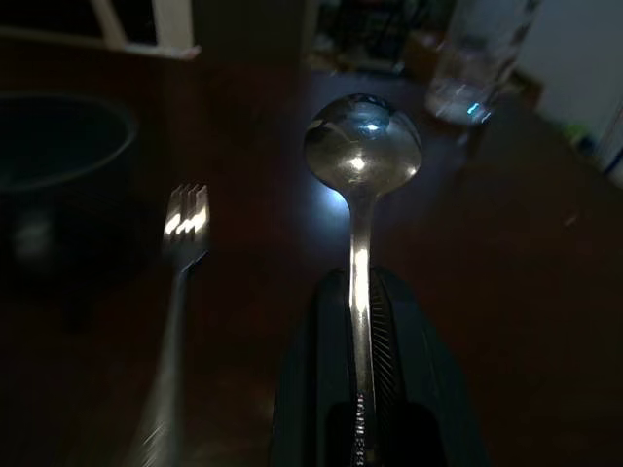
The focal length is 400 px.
Give the depth of the spoon @ (359, 175) relative to the camera. (Unit: m) Leave out the unit.
0.129
How far are the spoon @ (359, 175) and the spot at pixel (334, 137) from each other, in m? Leave out the unit.
0.017
The spot at pixel (485, 87) and the spot at pixel (128, 141): which one is nearer to the camera?
spot at pixel (128, 141)
What distance is the spot at pixel (510, 53) from the camera at, in m? Leave out the unit.
0.387
depth of the spot at pixel (502, 31)
(Unit: m) Leave out the unit.
0.376
Find the depth of the spot at pixel (334, 137). (Unit: m) Leave out the unit.
0.134
Estimate how far from the lens the spot at pixel (422, 373) is. (Unit: m) Leave out the unit.
0.071
Guess how far the spot at pixel (74, 176) is from the lens. (Unit: m) Leave out the unit.
0.177
